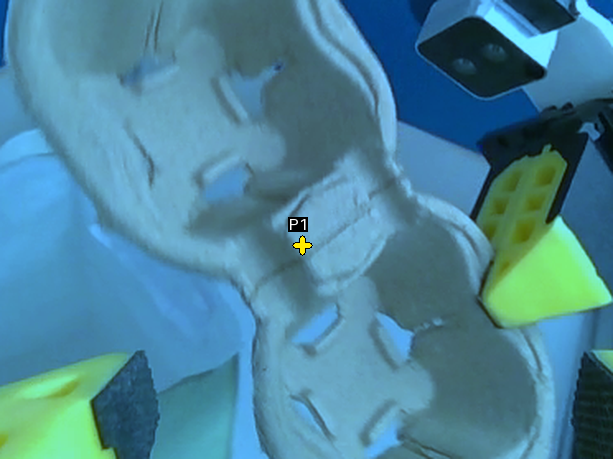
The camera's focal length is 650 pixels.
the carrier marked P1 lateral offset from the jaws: left: 1.6 cm
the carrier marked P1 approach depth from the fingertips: 8.3 cm
